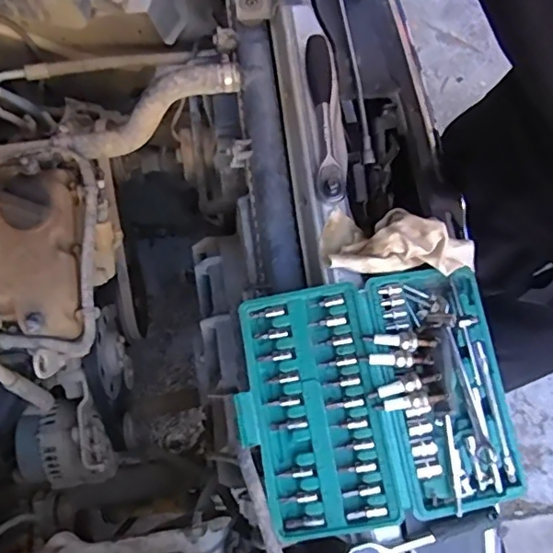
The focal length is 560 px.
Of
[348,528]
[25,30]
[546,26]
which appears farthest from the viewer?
[25,30]

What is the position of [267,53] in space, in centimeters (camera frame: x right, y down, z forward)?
(-1.2, -27.8, 69.4)

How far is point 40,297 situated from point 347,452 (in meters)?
0.382

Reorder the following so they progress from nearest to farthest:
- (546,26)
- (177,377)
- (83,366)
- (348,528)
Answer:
(546,26), (348,528), (83,366), (177,377)

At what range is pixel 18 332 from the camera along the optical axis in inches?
26.27

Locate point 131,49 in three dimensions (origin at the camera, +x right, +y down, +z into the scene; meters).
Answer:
(-0.249, -0.389, 0.948)

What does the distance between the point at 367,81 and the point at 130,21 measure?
0.477 metres

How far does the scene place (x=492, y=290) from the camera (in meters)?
0.751

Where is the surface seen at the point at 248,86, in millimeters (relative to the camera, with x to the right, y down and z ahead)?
(-34, -232, 682)

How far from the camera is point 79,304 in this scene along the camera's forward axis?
2.193ft

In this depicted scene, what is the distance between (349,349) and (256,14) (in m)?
0.439

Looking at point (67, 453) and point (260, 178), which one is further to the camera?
point (67, 453)

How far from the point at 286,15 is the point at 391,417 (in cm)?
48.1

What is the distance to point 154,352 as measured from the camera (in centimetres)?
152.7

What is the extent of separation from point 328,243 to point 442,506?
28.1 centimetres

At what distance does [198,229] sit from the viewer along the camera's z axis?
5.182 ft

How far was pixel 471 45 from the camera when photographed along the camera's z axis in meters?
1.961

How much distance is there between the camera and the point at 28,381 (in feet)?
2.278

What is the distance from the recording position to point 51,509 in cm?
90.0

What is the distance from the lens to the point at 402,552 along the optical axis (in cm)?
54.0

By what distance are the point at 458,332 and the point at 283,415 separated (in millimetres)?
202

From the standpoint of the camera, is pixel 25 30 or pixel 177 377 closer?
pixel 25 30
